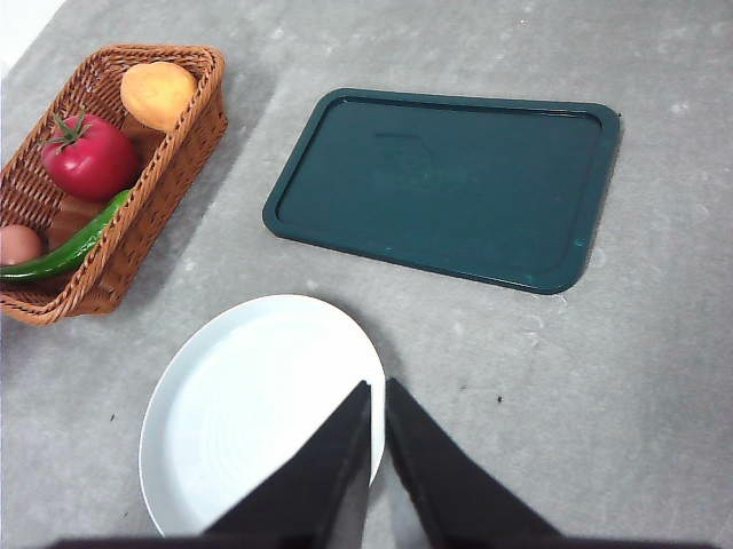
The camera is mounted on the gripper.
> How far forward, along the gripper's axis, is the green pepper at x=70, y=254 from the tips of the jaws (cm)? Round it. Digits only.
32
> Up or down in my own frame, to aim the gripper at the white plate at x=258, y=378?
down
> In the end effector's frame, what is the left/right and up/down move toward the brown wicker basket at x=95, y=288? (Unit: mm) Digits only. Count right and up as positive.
(-229, -93)
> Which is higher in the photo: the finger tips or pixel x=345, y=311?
pixel x=345, y=311
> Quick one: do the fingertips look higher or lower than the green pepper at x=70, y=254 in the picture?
lower
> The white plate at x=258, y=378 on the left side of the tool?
yes
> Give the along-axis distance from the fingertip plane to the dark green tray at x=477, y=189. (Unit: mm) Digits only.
290
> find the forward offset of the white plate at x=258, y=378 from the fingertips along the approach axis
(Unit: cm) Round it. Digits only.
22
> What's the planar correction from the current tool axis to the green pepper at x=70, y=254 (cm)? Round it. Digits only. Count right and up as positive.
(-27, -8)
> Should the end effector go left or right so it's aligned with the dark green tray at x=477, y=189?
right
